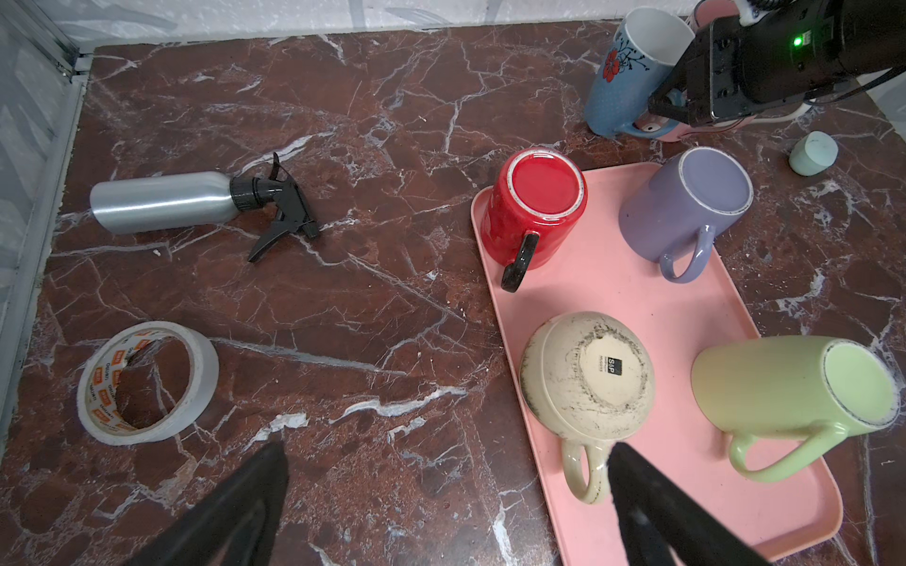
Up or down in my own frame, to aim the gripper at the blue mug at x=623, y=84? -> You'd move up.
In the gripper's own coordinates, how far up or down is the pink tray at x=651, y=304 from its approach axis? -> It's 8.9 cm down in the gripper's frame.
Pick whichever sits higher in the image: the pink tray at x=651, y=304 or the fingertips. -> The pink tray at x=651, y=304 is higher in the image.
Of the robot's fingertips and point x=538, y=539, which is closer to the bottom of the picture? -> Point x=538, y=539 is nearer the bottom of the picture than the robot's fingertips.
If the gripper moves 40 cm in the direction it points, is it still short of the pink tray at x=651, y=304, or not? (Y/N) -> N
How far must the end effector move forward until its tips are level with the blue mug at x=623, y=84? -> I'd say 33.2 cm.
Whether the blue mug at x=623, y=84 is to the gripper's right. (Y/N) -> Y
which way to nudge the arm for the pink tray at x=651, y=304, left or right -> Confirmed: right.
